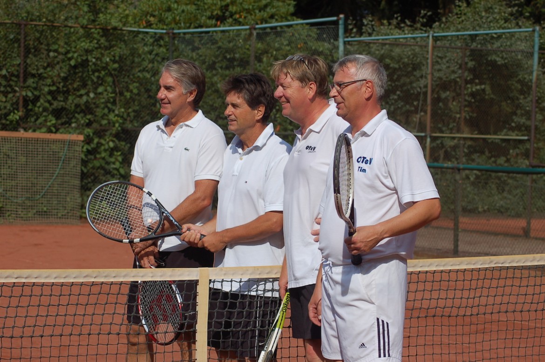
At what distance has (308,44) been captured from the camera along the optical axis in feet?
70.6

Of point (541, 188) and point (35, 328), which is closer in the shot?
point (35, 328)

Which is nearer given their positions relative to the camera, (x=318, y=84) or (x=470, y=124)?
(x=318, y=84)

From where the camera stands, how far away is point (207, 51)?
900 inches

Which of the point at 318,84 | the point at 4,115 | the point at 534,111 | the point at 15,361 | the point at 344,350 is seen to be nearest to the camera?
the point at 344,350

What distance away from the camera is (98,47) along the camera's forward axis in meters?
22.9

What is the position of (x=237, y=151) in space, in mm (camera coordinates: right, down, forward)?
(-179, -150, 7277)

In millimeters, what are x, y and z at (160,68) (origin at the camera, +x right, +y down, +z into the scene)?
(-1839, -1835, 23344)

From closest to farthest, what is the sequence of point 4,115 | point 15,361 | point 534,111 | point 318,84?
point 318,84, point 15,361, point 534,111, point 4,115

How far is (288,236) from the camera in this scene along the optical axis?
6.43m

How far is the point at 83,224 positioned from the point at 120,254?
16.4 ft

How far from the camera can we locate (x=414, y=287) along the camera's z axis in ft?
41.4

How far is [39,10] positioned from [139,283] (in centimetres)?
1647

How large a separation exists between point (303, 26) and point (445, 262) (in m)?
20.0

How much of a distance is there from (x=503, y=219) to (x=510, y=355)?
365 inches

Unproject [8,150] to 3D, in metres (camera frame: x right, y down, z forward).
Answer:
(-3.99, -0.46, 21.55)

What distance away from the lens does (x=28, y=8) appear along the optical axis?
74.6ft

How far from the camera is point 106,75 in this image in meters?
23.2

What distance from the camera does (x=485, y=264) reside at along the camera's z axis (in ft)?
24.4

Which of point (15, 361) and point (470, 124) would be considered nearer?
point (15, 361)

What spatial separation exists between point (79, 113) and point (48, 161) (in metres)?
1.30

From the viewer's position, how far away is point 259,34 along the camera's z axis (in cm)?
2214

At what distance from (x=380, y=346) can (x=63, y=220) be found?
17422 mm
